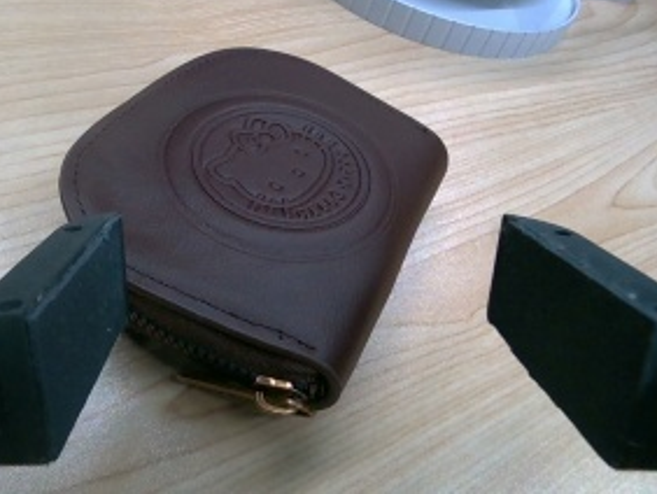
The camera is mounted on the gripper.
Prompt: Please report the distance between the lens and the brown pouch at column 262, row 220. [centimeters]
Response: About 12.4 centimeters.

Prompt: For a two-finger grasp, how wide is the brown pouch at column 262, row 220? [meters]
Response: About 0.086 meters.

